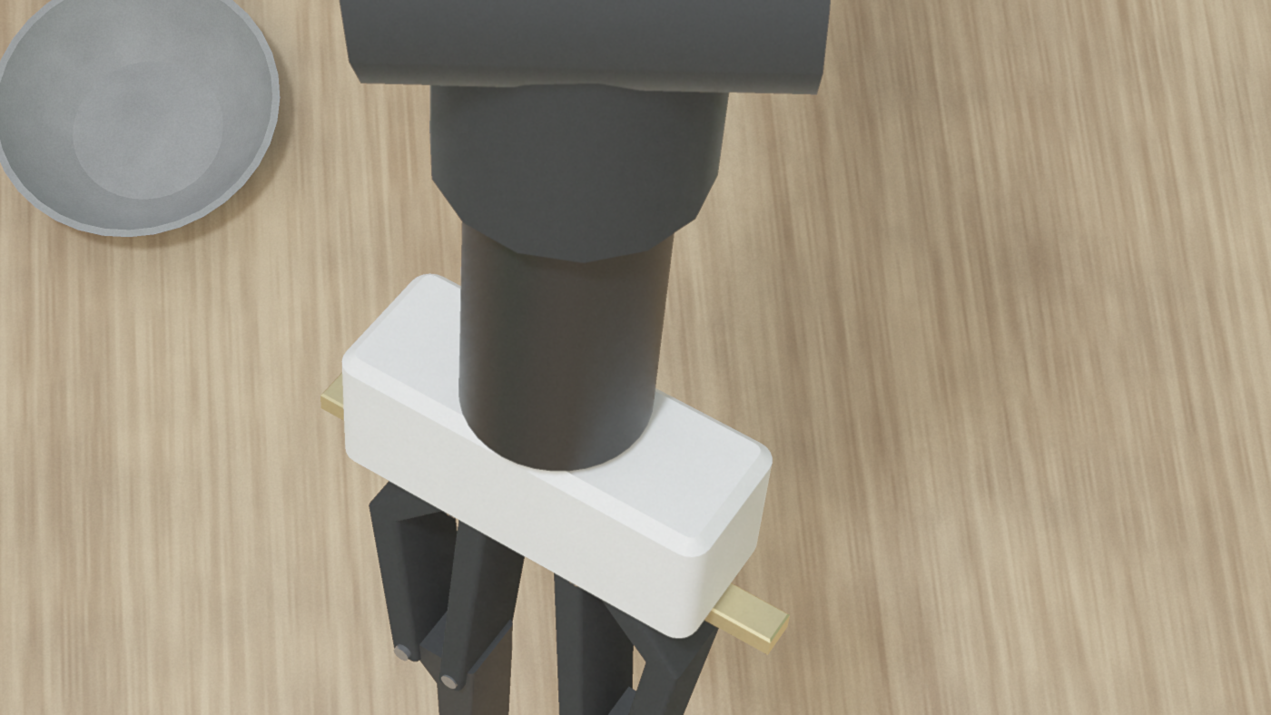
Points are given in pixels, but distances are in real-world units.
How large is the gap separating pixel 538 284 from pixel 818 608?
487mm

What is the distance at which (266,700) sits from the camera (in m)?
0.931

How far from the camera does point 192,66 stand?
101.0 centimetres

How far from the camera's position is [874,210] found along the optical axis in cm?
99.4

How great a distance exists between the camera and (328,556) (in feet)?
3.113

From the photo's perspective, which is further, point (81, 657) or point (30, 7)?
point (30, 7)

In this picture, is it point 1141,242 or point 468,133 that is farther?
point 1141,242

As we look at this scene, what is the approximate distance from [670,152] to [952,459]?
21.04 inches

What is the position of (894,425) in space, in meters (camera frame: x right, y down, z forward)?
(0.103, 0.027, 0.965)

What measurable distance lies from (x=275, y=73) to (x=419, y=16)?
0.591 m

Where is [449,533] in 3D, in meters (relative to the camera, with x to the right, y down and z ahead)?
(-0.047, 0.045, 0.618)

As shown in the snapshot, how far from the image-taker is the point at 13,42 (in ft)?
3.230

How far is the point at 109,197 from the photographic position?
0.991 m

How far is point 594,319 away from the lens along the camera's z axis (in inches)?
19.07

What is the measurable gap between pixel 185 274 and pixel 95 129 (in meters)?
0.074

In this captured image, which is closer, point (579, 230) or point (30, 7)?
point (579, 230)

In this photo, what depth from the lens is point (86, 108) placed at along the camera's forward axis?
39.59 inches
